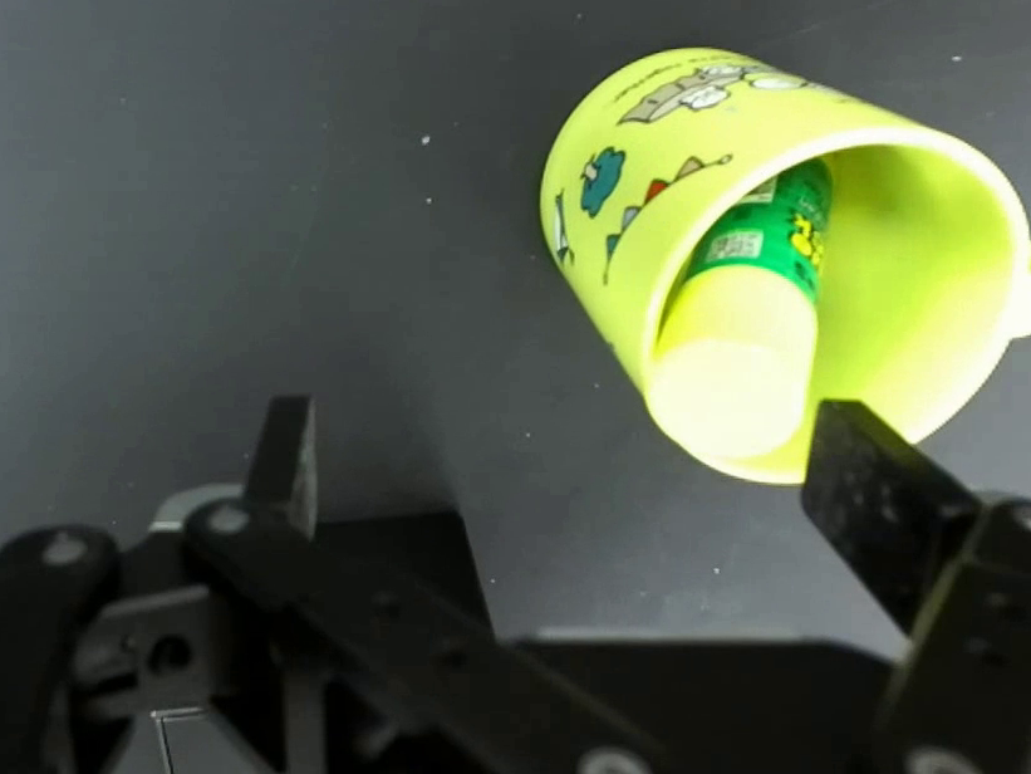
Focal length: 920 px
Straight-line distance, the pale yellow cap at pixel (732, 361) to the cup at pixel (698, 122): 59 mm.
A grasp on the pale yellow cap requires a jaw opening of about 30 mm.
